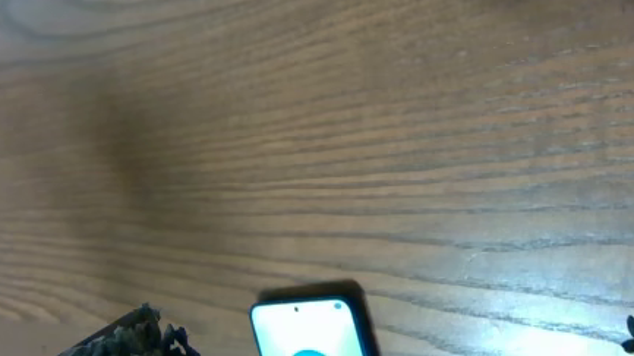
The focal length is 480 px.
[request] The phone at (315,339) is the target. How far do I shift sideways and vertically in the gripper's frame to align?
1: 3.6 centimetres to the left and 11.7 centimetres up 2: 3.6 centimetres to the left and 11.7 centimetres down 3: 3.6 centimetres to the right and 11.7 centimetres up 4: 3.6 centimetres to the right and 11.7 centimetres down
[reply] 2: 3.6 centimetres to the left and 11.7 centimetres down
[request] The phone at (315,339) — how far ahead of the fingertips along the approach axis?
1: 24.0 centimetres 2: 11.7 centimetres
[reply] 2: 11.7 centimetres
